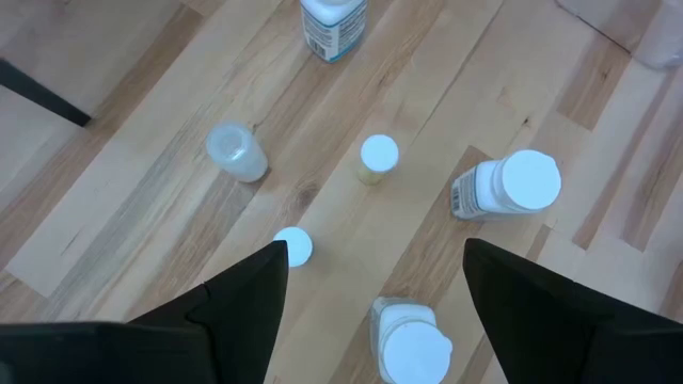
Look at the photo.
<question>Shift needed to aim at the white bottle cap at pixel (418,348), excluding any forward motion? Answer in inches. Format: JSON Count right and down as positive.</question>
<answer>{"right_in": 1.3, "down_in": 3.7}</answer>
<question>Looking at the gripper, is the small white cap at pixel (300,243) off to its left or its right? Format: JSON</question>
<answer>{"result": "left"}</answer>
<question>From the tips of the fingers, how far forward along the approach axis is the small white cap at pixel (300,243)? Answer in inches. Format: JSON</question>
<answer>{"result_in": 4.1}</answer>
